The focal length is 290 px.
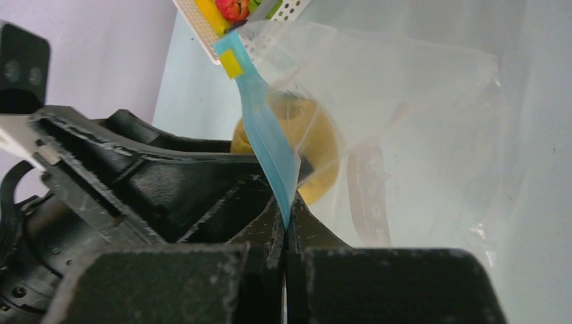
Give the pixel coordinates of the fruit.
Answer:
(322, 145)

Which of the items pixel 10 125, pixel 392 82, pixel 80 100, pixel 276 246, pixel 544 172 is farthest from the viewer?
pixel 80 100

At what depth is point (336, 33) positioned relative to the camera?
1.452 ft

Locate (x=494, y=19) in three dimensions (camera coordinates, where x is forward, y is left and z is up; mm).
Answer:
(327, -235, 164)

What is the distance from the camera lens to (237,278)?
32mm

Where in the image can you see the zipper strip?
[270,145]

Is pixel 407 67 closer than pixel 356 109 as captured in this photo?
Yes

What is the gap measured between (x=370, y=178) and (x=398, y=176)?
0.037 metres

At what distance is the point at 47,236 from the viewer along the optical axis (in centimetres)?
14.7

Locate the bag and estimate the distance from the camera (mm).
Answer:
(418,115), 363 mm

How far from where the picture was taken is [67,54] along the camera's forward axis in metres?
0.586

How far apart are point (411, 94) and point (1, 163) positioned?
72.0 centimetres

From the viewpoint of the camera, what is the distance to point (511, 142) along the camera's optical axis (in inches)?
12.06

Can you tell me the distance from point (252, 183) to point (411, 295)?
0.117m

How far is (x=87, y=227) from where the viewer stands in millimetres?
146

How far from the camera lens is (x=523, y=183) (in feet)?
0.976

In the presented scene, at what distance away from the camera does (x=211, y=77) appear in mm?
602

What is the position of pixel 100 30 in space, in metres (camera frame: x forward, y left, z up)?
(0.621, 0.407, 0.288)

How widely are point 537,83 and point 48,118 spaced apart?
405mm
